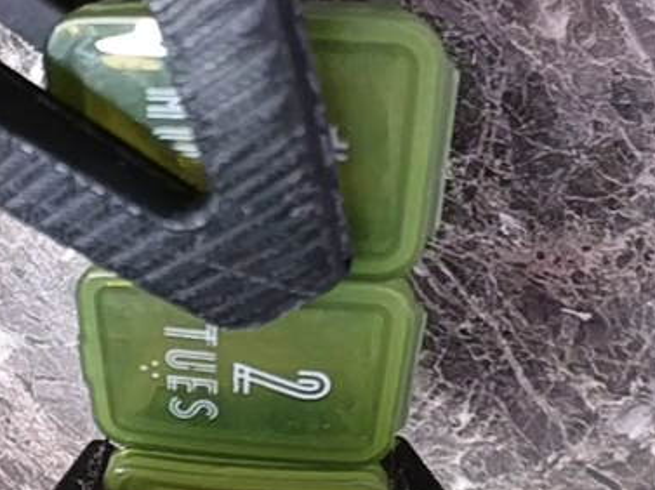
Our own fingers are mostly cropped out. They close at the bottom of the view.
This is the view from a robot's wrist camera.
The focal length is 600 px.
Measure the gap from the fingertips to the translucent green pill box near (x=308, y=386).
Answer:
3 centimetres
